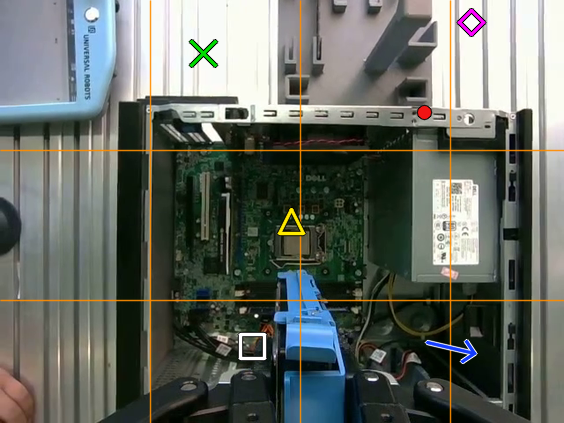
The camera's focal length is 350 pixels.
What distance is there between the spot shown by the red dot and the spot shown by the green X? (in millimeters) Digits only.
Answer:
311
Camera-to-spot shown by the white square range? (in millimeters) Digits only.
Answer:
433
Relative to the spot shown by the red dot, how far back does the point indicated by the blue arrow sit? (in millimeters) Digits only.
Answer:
62
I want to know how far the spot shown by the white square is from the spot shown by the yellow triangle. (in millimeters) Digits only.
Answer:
164
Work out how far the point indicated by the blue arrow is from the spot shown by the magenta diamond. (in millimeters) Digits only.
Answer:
433
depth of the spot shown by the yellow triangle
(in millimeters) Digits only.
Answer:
450
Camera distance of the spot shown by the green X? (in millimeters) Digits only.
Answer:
466
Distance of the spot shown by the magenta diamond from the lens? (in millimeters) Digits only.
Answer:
477
